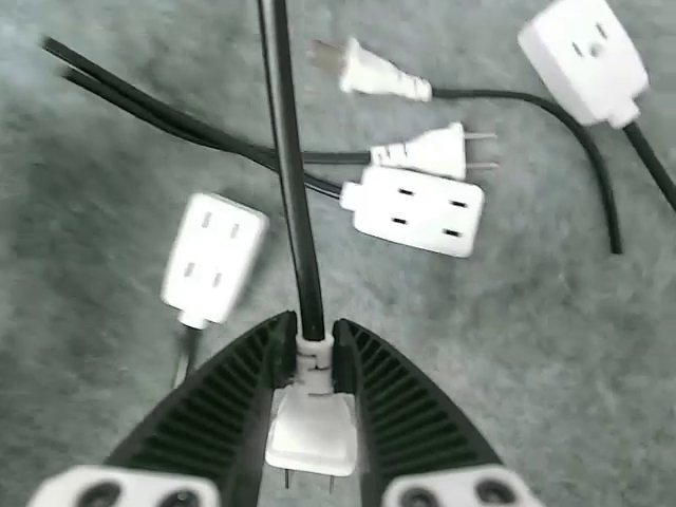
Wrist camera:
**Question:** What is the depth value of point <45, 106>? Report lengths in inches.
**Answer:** about 8.5in

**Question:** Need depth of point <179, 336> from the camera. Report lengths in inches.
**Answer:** about 8.7in

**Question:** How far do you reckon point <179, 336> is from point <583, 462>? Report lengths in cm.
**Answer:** about 19.4cm

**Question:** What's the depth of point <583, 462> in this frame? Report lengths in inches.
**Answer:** about 8.7in

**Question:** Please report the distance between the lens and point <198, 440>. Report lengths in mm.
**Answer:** about 86mm

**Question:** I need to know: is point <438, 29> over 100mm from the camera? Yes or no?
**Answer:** yes

